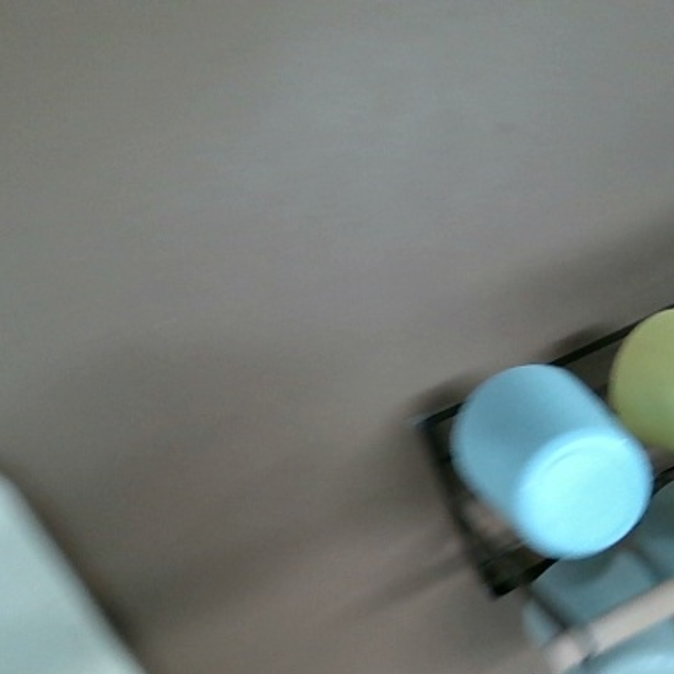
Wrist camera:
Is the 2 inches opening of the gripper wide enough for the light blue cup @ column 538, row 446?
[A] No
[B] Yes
A
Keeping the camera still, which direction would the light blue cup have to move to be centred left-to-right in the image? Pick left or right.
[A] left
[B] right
A
